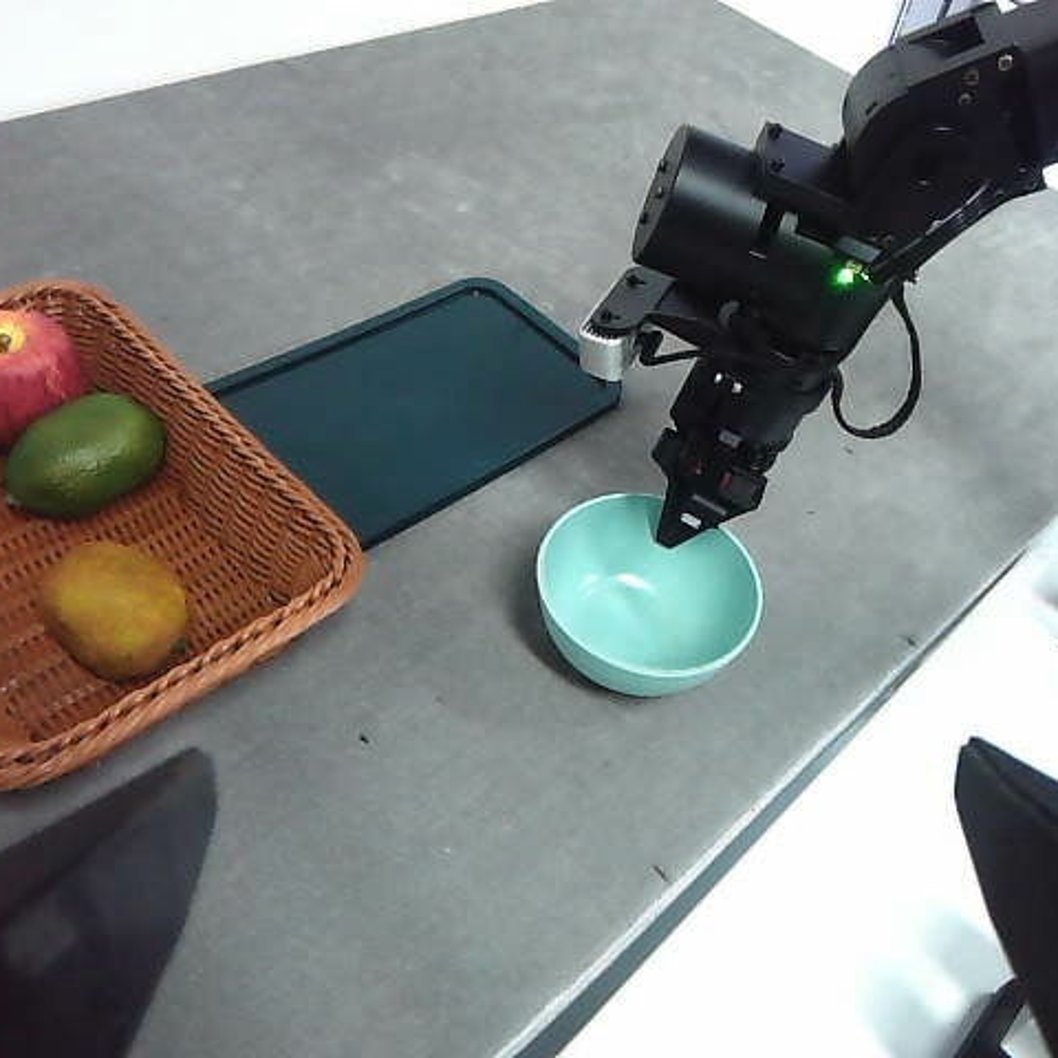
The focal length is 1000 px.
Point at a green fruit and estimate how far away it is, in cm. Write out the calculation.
Location: (84, 452)
Edge pixels: (55, 408), (111, 503)
Apparent size = √((111 - 55)² + (503 - 408)²) = 110 px
True size ≈ 5.6 cm
Distance from the camera = focal length × true size / apparent size = 1000 × 5.6 / 110 = 50.9 cm
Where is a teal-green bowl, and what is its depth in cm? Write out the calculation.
Location: (651, 609)
Edge pixels: (541, 547), (744, 648)
Apparent size = √((744 - 541)² + (648 - 547)²) = 227 px
True size ≈ 12.0 cm
Distance from the camera = focal length × true size / apparent size = 1000 × 12.0 / 227 = 52.9 cm
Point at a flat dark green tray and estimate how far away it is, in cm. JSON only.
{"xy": [422, 397], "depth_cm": 66.5}
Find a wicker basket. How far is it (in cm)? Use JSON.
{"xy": [265, 554], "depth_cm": 52.8}
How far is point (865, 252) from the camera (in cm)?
40.8
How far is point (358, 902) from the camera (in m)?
0.445
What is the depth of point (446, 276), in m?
0.765
